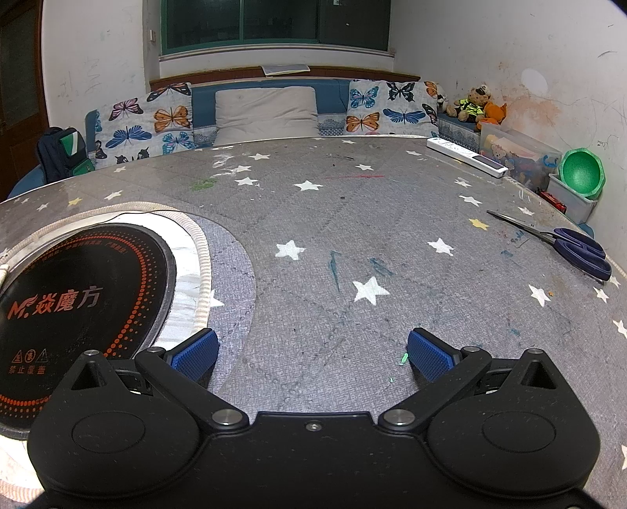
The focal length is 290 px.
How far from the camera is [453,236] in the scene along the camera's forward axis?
23.1 centimetres

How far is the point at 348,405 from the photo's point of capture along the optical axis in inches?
4.70

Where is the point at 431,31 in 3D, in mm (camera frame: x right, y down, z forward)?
(932, -1811, 1622)

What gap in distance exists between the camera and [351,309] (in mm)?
166

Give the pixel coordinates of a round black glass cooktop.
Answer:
(78,305)

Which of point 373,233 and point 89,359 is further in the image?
point 373,233

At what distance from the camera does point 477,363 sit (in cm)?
7.4

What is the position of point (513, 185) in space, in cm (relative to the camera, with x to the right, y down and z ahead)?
(29.7, -11.4, 35.0)

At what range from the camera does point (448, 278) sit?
0.188 meters

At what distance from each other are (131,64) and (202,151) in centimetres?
165.3

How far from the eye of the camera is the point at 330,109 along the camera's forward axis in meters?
1.640

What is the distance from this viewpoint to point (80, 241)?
22.4 cm

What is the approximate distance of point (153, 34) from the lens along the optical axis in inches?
53.96

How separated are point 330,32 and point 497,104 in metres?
1.596

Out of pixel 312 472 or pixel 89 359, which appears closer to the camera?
pixel 312 472

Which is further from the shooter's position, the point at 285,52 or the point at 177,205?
the point at 285,52

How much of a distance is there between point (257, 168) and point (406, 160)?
21.1cm

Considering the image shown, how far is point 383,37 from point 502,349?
301.3 centimetres
